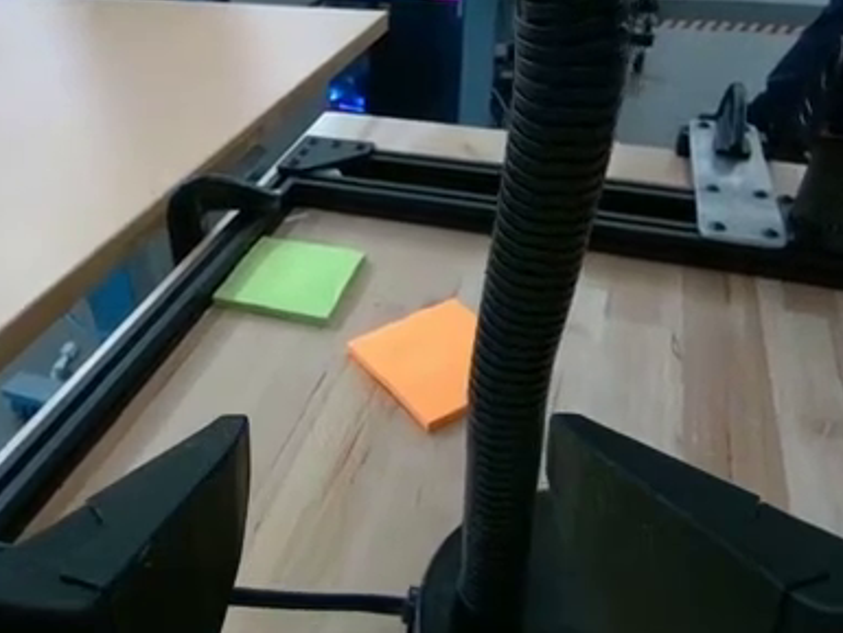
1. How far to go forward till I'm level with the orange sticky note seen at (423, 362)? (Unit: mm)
Close to 256 mm.
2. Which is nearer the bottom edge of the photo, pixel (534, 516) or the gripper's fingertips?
Pixel (534, 516) is nearer the bottom of the photo than the gripper's fingertips.
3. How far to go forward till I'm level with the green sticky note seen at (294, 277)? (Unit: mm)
Close to 339 mm.
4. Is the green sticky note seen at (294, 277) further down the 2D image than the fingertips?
Nope.
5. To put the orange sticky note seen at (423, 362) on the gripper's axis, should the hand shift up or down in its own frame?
Shift down.
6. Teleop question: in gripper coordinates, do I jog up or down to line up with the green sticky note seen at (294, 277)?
It's down.
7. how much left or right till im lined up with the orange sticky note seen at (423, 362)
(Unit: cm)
Close to 3.2 cm right.
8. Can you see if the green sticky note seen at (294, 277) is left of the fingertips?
yep
